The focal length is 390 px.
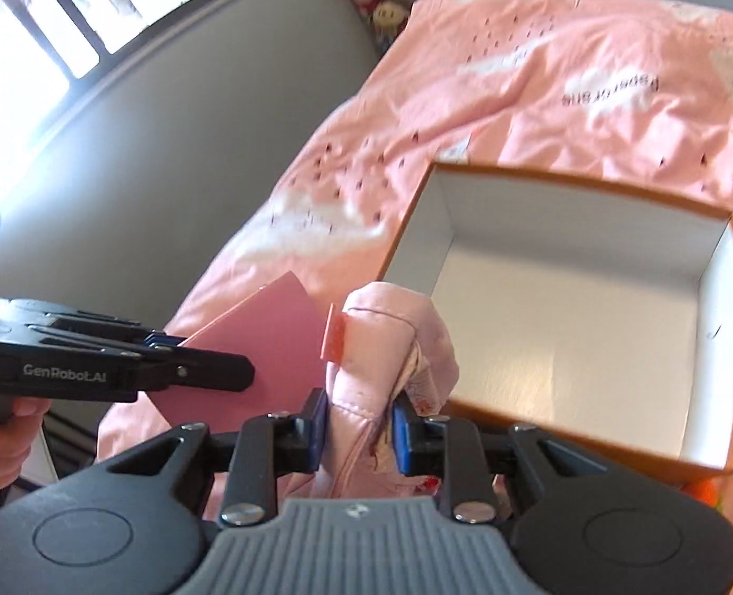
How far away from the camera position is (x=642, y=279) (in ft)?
1.08

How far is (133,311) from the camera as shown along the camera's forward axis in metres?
1.25

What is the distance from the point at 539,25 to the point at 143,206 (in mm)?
1318

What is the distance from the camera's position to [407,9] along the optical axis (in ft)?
5.41

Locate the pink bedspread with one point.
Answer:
(551,57)

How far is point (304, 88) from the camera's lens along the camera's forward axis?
5.247 feet

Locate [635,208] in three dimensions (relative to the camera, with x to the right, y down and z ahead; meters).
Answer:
(0.236, -0.079, 0.282)

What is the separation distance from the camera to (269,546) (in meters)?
0.05

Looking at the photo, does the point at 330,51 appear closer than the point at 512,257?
No

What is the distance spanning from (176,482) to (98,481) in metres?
0.02

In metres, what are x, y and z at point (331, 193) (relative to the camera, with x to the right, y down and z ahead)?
(-0.052, -0.154, 0.571)

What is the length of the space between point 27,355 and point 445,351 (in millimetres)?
163

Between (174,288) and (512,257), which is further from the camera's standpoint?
(174,288)

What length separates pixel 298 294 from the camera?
8.04 inches

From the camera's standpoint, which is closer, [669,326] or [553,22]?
[669,326]

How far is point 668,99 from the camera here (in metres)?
0.39

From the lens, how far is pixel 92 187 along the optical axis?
102.8cm

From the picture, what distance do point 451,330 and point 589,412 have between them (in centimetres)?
16.2
